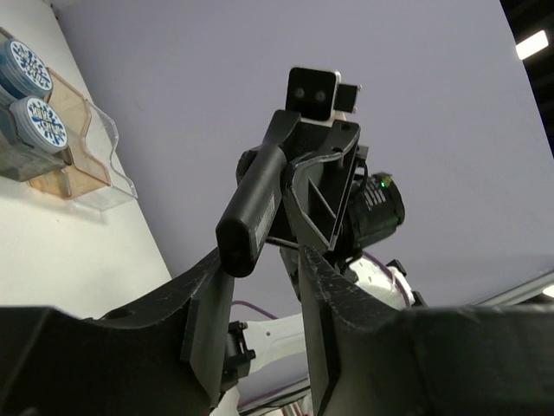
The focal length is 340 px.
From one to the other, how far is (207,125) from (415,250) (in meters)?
0.57

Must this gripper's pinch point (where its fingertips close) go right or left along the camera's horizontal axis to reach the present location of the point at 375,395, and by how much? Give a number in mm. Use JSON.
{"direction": "right", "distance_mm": 18}

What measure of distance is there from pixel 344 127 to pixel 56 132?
0.34 metres

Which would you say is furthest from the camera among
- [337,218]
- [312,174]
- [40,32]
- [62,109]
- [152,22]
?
[152,22]

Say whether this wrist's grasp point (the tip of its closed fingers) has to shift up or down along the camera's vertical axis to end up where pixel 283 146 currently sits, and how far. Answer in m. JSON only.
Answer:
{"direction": "up", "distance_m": 0.060}

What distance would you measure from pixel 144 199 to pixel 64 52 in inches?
13.32

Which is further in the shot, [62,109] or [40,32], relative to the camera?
[40,32]

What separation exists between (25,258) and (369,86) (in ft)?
2.36

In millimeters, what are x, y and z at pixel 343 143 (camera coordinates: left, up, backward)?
(-44, 48, -233)

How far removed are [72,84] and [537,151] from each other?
40.34 inches

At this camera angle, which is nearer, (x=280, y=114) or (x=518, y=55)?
(x=280, y=114)

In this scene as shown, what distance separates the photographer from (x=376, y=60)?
77.1cm

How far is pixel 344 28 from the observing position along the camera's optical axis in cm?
76.7

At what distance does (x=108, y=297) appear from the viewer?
488 mm

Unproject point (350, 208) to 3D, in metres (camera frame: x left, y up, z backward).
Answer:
(-0.064, 0.004, -0.307)

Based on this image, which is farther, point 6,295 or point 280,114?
point 6,295

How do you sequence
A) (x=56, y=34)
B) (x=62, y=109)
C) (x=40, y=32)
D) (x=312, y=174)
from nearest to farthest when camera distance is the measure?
1. (x=312, y=174)
2. (x=62, y=109)
3. (x=40, y=32)
4. (x=56, y=34)

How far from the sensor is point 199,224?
79.8cm

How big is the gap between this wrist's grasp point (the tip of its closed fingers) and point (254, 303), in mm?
704

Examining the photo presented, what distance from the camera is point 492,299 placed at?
2.626ft

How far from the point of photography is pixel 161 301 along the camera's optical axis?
0.08 metres

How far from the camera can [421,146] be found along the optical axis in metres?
0.79

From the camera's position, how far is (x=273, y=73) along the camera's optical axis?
77.3 cm

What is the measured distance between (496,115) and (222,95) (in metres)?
0.64

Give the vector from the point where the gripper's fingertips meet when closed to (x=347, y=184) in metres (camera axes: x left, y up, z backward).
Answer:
(-0.058, 0.038, -0.109)

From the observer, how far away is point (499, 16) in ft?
2.51

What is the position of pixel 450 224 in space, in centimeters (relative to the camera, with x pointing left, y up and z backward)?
(-40.5, -2.9, -79.7)
